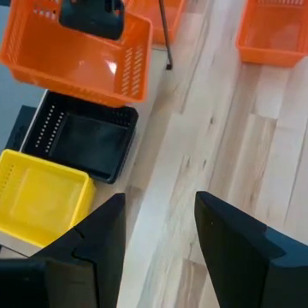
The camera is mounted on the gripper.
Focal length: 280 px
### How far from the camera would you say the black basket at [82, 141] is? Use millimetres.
About 475 mm.

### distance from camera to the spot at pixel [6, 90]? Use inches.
The spot at pixel [6, 90] sits about 64.1 in away.

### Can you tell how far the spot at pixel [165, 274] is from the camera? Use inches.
Approximately 17.1 in.

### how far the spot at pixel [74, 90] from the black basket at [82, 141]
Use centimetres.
Around 18.5 cm.

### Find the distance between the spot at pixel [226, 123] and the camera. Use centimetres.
Its depth is about 48.8 cm.

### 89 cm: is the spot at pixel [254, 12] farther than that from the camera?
nope

